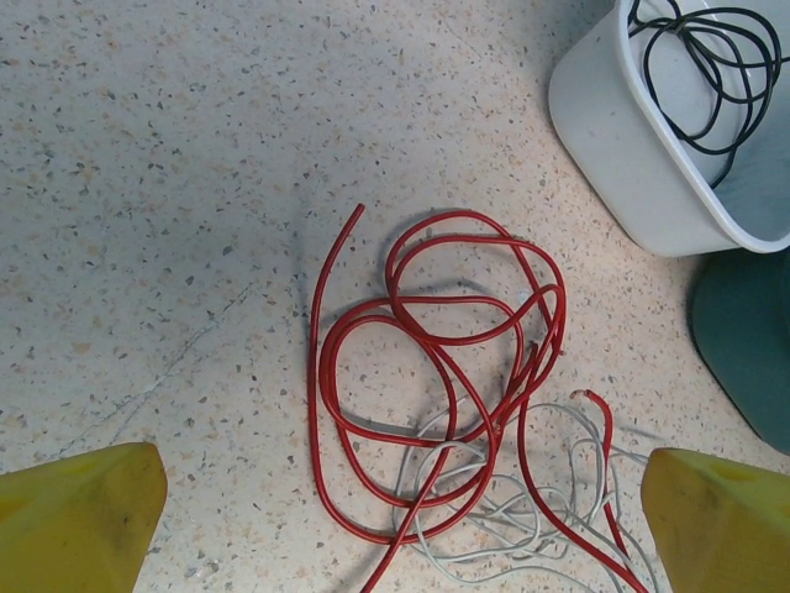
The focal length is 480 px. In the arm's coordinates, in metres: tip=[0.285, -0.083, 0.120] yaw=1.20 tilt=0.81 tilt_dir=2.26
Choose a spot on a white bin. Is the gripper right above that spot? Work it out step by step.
White bin: pixel (648, 176)
Where the gripper would land: (275, 435)
Error right in the picture ≈ 0.174 m
Error up in the picture ≈ 0.128 m
Picture right, in the arm's axes = (cos(yaw), sin(yaw)) = (cos(1.20), sin(1.20)) = (0.362, 0.932)
Picture up, in the arm's axes = (-sin(yaw), cos(yaw)) = (-0.932, 0.362)
Move = error right * picture right + error up * picture up = 0.174 * (0.362, 0.932) + 0.128 * (-0.932, 0.362) = (-0.056, 0.209) m
Target = tip + move = (0.285, -0.083) + (-0.056, 0.209) = (0.229, 0.126) m
Distance to move = sqrt((-0.056)^2 + 0.209^2) = 0.216 m
Lined up (within 0.02 m)? 0.216 >= 0.02, so no
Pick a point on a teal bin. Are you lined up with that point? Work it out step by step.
Teal bin: pixel (742, 293)
Where the gripper would land: (275, 435)
Error right in the picture ≈ 0.250 m
Error up in the picture ≈ 0.075 m
Picture right, in the arm's axes = (cos(yaw), sin(yaw)) = (cos(1.20), sin(1.20)) = (0.362, 0.932)
Picture up, in the arm's axes = (-sin(yaw), cos(yaw)) = (-0.932, 0.362)
Move = error right * picture right + error up * picture up = 0.250 * (0.362, 0.932) + 0.075 * (-0.932, 0.362) = (0.021, 0.260) m
Target = tip + move = (0.285, -0.083) + (0.021, 0.260) = (0.306, 0.177) m
Distance to move = sqrt(0.021^2 + 0.260^2) = 0.261 m
Lined up (within 0.02 m)? 0.261 >= 0.02, so no
